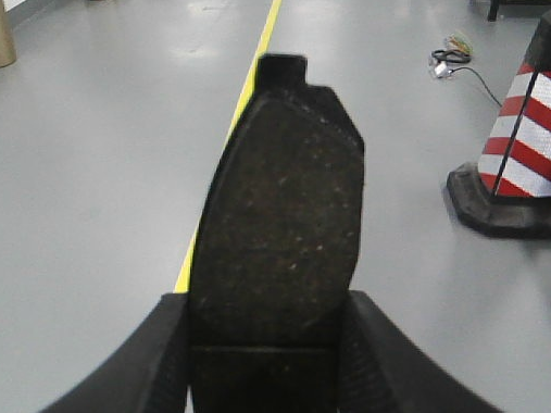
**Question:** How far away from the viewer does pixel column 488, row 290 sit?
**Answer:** 155.4 centimeters

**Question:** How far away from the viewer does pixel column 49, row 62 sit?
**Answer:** 305.3 centimeters

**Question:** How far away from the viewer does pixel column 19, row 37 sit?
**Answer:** 343.3 centimeters

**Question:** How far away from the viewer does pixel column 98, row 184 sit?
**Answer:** 200.8 centimeters

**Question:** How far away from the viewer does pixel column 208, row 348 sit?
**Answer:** 11.8 centimeters

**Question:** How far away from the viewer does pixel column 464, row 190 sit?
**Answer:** 184.3 centimeters

